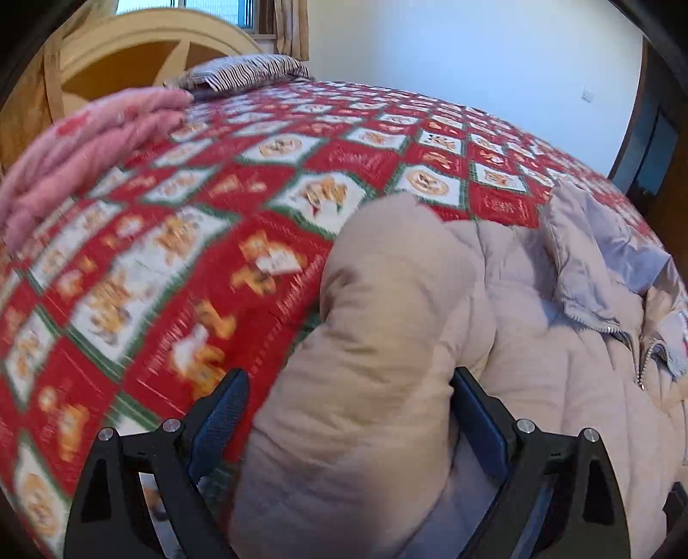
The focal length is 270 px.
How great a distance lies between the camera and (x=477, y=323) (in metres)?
0.105

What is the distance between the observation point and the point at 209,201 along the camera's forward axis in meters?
0.217

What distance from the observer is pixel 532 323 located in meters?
0.114

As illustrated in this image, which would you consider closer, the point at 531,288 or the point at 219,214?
the point at 531,288

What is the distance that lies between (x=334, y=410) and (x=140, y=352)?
0.127m

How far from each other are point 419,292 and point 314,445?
62 millimetres

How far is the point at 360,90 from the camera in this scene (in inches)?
29.29

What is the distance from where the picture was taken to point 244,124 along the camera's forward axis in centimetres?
38.9

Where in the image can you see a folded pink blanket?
(80,154)

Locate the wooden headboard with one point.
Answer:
[142,47]

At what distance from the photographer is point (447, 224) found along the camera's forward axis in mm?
187

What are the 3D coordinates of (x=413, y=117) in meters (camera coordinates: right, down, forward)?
(0.146, -0.394, 0.475)

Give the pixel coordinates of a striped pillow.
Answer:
(245, 73)

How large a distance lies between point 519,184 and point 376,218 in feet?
1.106

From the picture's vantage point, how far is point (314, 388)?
0.076m

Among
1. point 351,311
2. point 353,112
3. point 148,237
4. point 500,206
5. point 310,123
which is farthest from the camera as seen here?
point 353,112

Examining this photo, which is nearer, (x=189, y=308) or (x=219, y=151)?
(x=189, y=308)

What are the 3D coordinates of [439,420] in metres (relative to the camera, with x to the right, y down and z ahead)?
(0.031, 0.041, 0.077)

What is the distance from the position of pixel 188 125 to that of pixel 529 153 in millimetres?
812

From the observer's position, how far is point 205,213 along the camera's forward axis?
0.667 ft
